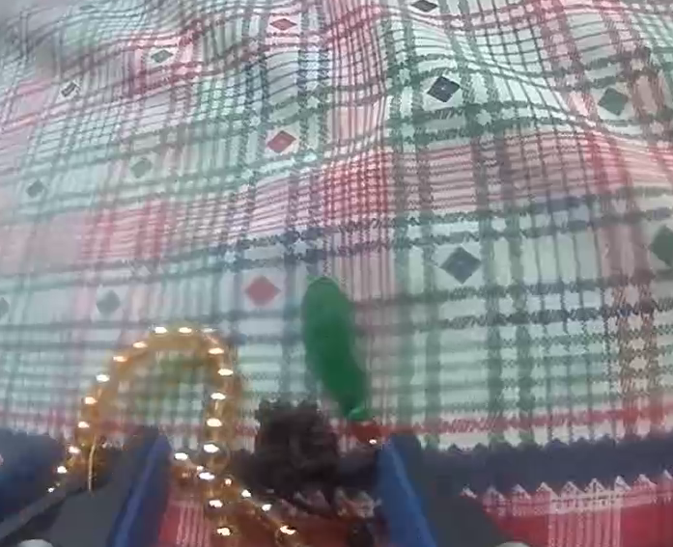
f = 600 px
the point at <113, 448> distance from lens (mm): 147
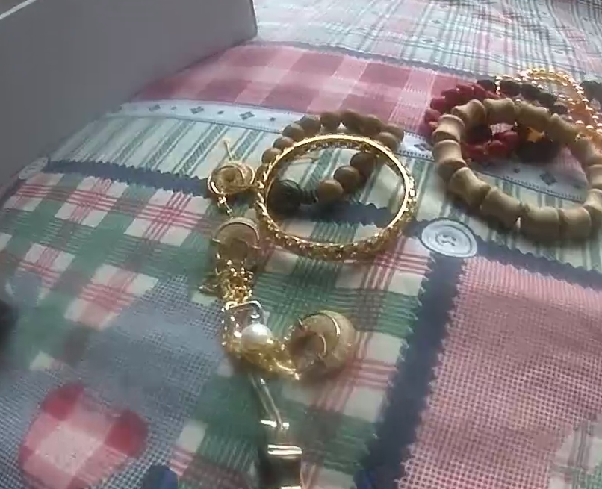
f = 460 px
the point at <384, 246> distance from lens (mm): 175
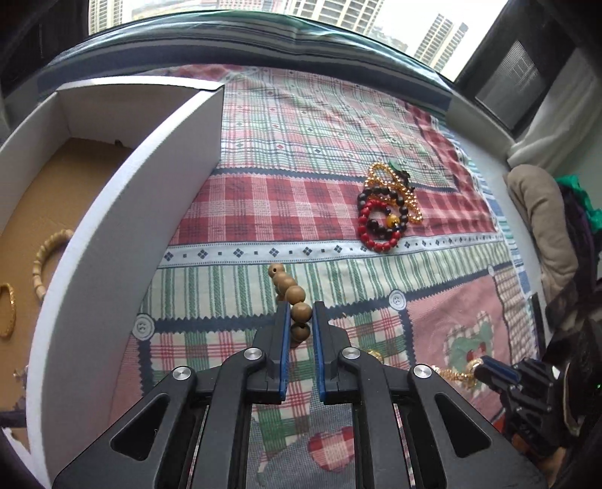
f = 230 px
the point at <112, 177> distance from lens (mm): 97
